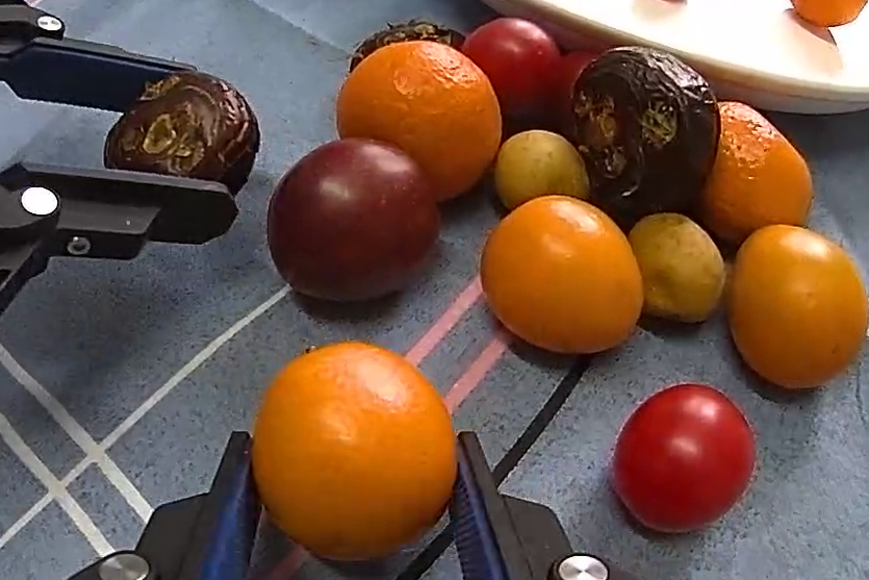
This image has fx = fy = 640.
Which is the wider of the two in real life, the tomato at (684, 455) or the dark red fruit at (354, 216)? the dark red fruit
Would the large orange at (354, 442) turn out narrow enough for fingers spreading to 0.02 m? no
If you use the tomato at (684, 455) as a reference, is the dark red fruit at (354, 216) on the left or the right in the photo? left
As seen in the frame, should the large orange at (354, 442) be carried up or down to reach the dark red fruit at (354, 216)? up
